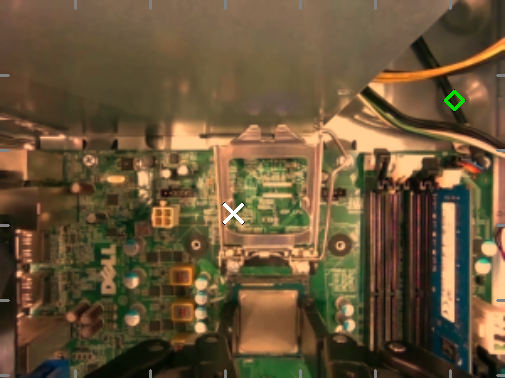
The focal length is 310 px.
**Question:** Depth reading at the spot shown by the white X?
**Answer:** I'd estimate 16.4 cm.

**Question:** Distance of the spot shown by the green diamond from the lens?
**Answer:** Estimated at 16.9 cm.

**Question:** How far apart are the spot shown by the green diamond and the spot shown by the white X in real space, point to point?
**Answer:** My estimate is 13.4 cm.

